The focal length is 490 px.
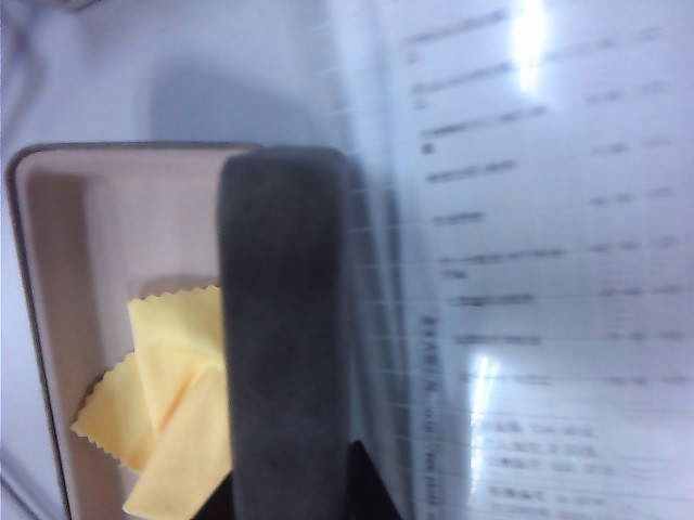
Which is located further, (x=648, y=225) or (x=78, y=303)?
(x=78, y=303)

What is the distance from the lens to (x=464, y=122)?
0.114m

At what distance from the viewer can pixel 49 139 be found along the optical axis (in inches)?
6.37

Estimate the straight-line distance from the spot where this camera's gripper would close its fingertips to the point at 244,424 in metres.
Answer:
0.024

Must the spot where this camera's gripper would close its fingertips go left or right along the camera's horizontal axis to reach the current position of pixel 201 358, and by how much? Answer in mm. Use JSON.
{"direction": "left", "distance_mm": 37}

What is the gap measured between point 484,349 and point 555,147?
0.170ft

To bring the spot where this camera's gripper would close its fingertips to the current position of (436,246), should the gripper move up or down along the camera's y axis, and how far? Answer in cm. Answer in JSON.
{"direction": "up", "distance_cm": 4.0}

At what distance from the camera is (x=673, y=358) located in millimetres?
111

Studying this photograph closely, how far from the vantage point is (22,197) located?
0.520ft

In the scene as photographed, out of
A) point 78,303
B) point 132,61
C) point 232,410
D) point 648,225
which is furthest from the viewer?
point 78,303

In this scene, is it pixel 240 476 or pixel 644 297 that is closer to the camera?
pixel 240 476

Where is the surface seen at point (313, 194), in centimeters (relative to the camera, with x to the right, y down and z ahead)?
(-0.6, -0.9, 7.1)

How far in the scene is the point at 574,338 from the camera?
11.8 centimetres

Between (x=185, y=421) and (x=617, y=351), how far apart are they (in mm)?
118

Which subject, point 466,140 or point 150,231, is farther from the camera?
point 150,231

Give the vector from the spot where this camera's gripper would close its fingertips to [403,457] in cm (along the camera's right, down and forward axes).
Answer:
(2.4, 2.1, 4.8)

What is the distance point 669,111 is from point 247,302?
9.1 centimetres

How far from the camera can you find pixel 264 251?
0.232 feet

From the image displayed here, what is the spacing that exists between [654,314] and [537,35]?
0.066 m

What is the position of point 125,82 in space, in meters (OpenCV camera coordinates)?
(-0.068, -0.052, 0.147)

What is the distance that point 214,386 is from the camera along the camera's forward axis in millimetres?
145

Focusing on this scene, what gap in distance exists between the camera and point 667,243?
10.6cm

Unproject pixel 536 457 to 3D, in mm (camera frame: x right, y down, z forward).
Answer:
(48, 52, 129)

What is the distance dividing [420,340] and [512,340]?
0.024 metres

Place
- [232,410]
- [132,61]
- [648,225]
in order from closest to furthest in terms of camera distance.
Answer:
[232,410] → [648,225] → [132,61]

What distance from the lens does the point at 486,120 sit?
4.40 inches

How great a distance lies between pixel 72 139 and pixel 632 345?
0.171 m
